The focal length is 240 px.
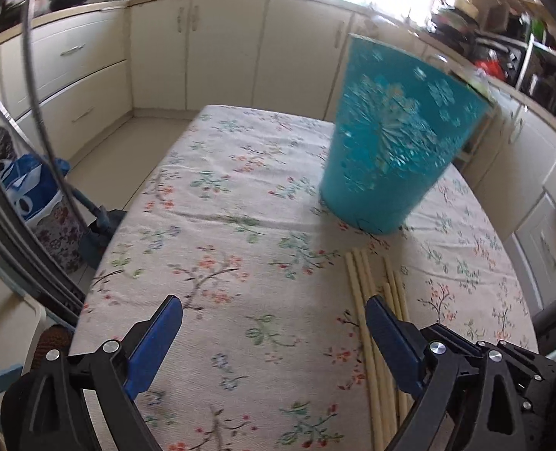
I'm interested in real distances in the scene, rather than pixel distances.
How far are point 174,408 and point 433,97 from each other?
242mm

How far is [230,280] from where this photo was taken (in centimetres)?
15.9

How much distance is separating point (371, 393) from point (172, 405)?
12.4 cm

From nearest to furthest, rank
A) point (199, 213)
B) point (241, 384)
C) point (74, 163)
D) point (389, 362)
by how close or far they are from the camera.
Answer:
point (389, 362) < point (241, 384) < point (199, 213) < point (74, 163)

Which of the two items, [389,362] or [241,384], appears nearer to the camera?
[389,362]

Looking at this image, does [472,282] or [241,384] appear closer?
[241,384]

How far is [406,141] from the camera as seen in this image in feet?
0.461

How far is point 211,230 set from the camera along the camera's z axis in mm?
185

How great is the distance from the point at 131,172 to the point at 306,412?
1.048 metres

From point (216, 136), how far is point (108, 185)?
2.648 feet

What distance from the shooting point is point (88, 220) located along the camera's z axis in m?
0.593

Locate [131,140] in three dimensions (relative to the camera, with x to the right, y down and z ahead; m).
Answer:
(-0.764, -0.457, 1.014)

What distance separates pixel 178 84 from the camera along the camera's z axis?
1028 mm

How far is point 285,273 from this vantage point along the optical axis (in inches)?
6.78

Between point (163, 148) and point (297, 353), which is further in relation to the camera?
point (163, 148)

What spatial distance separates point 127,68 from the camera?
2.958 ft

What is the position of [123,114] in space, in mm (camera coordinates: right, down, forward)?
(-900, -664, 1061)

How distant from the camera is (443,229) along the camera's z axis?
9.80 inches

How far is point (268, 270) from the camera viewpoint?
171mm

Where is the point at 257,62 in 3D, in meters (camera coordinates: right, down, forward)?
(-0.092, -0.778, 0.927)

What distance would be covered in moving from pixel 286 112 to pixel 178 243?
1128 mm

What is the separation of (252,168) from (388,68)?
6.74 inches

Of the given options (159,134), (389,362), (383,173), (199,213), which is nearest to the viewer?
(389,362)
